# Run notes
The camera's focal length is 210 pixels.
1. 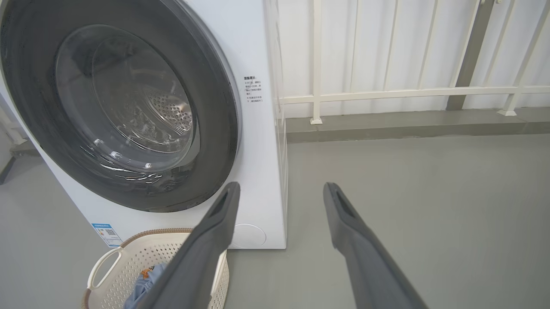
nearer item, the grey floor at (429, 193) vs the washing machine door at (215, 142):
The washing machine door
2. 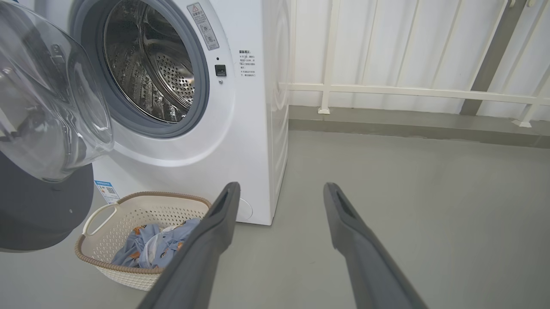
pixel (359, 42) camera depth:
1101 mm
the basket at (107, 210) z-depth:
542 mm
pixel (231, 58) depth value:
409 mm
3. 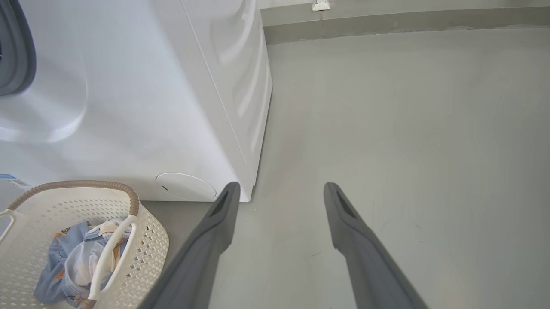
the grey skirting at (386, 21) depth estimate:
761 mm
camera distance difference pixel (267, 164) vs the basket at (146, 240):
167 mm
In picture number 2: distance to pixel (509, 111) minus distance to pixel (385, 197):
380 mm
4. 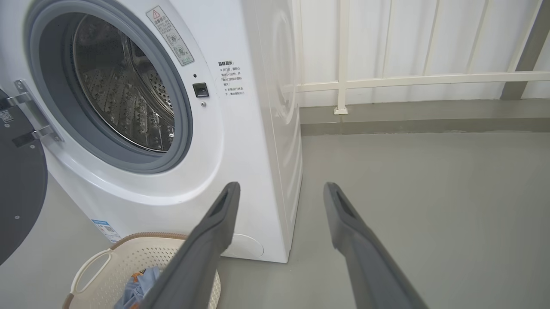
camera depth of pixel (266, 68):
333 mm
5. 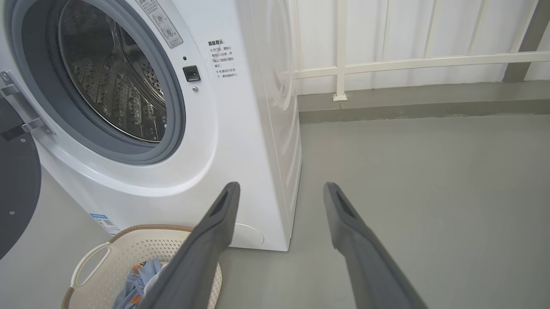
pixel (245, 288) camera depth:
488 mm
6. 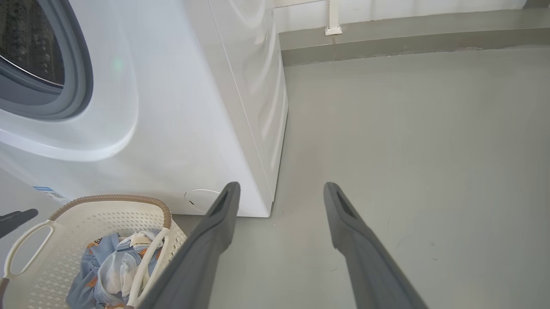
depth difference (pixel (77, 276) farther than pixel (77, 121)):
99 mm
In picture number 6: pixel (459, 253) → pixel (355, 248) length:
427 mm
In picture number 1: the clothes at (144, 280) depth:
523 mm
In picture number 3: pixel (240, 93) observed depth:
359 mm
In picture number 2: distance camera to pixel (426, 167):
900 mm
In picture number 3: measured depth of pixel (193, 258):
62 mm
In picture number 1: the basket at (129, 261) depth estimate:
530 mm
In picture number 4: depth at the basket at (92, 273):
466 mm
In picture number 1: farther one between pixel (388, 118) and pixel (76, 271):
Pixel (388, 118)
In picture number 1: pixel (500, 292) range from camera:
457 mm
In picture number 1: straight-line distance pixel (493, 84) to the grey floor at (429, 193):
874 mm
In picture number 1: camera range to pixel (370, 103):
1314 mm
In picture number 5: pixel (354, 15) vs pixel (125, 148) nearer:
Pixel (125, 148)
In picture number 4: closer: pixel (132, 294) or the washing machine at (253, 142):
The washing machine at (253, 142)
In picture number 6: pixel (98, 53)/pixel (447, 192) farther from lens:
Pixel (447, 192)
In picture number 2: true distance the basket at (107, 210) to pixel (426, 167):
1149 mm
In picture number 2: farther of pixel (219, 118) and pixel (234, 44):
Pixel (219, 118)
